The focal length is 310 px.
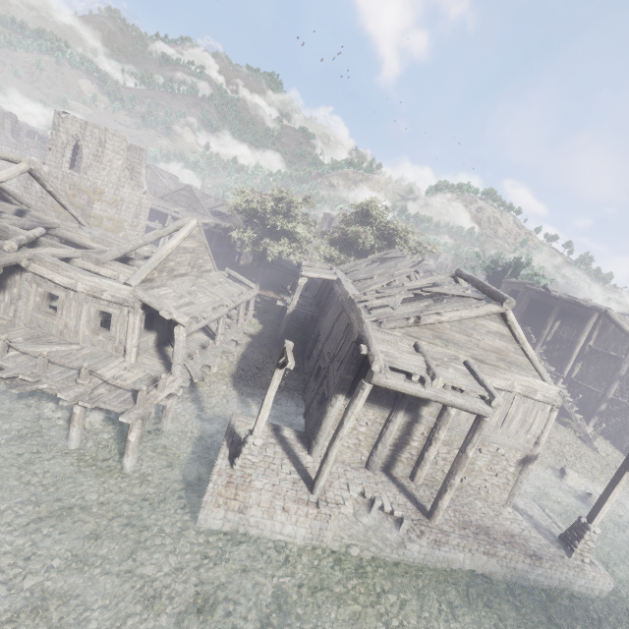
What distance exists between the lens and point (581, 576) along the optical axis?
39.5 feet

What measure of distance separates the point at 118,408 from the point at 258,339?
11723mm

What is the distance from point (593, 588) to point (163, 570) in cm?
1585

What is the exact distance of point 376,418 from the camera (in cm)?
1299

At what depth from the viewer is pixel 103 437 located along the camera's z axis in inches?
475

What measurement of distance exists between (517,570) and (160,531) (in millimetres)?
12787

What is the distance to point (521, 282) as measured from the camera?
26859 mm

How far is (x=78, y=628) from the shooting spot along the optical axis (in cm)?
707

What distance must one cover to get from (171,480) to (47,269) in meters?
9.70

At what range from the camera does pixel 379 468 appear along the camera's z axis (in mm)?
13656

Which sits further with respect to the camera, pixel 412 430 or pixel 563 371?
pixel 563 371

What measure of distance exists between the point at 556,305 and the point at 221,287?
25.3 m

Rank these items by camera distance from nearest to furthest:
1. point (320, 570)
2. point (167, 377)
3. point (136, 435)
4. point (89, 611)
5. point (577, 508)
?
point (89, 611)
point (320, 570)
point (136, 435)
point (167, 377)
point (577, 508)

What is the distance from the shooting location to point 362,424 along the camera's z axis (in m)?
13.0

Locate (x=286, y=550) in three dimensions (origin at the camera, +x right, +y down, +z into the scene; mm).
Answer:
(-909, 7674, 10211)

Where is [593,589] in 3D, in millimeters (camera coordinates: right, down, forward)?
(10873, 10720, 12273)

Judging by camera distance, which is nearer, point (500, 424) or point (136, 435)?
point (136, 435)

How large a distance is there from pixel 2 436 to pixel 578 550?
2197 centimetres

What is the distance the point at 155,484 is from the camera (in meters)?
11.0

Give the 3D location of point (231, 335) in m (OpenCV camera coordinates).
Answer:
(-5.21, 1.33, 19.73)

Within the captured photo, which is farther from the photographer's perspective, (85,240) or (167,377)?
(85,240)

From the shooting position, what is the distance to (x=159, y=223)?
41344 mm

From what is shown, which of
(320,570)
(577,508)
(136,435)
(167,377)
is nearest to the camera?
(320,570)
